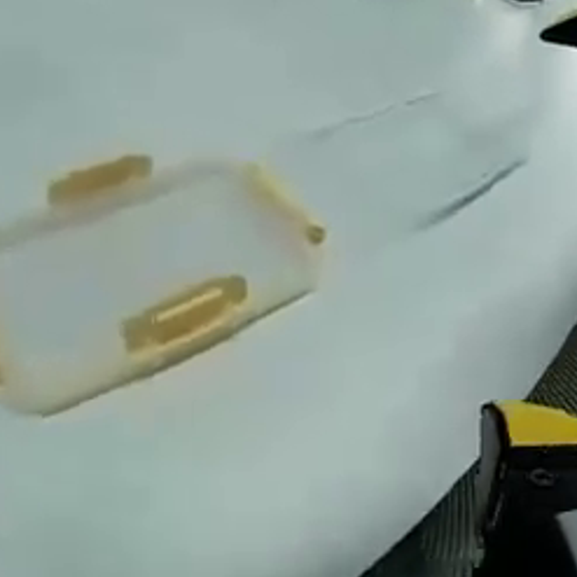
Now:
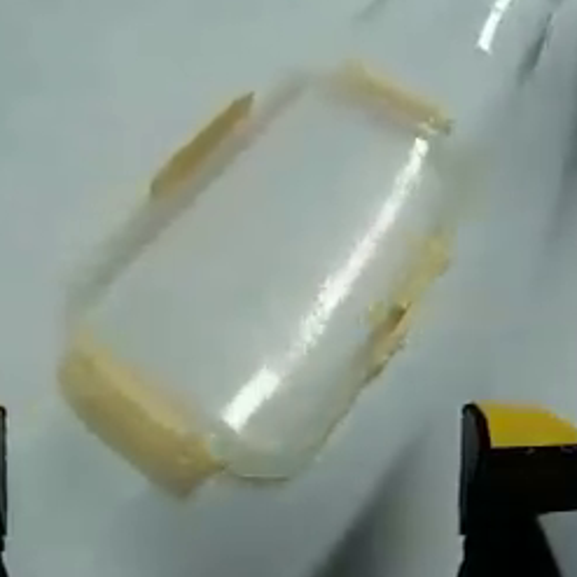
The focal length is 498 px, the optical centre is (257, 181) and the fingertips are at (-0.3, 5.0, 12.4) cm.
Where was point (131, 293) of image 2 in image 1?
[14, 262]
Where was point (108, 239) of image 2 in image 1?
[17, 223]
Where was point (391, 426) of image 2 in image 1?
[131, 420]
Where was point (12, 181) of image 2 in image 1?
out of view
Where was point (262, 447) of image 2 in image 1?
[36, 389]
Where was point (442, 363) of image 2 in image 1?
[198, 395]
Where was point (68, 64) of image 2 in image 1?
[64, 108]
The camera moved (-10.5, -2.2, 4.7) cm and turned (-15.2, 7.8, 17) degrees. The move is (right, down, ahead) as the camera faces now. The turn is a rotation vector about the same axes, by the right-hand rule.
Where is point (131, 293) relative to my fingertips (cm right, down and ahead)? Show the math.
In image 1: (14, 262)
Lens distortion: too large to triangulate
Depth ~ 18.6 cm
Right of the camera ~ -4.9 cm
Down from the camera ~ 4.3 cm
Offset = (right, down, depth) - fingertips = (-4.9, 4.3, 18.6) - (-0.3, 5.0, 12.4) = (-4.6, -0.7, 6.2) cm
Between the fingers? no
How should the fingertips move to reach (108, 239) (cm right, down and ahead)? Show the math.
In image 1: (17, 223)
Lens distortion: too large to triangulate
Depth ~ 19.9 cm
Right of the camera ~ -6.2 cm
Down from the camera ~ 2.4 cm
Offset = (right, down, depth) - fingertips = (-6.2, 2.4, 19.9) - (-0.3, 5.0, 12.4) = (-5.9, -2.6, 7.5) cm
Between the fingers? no
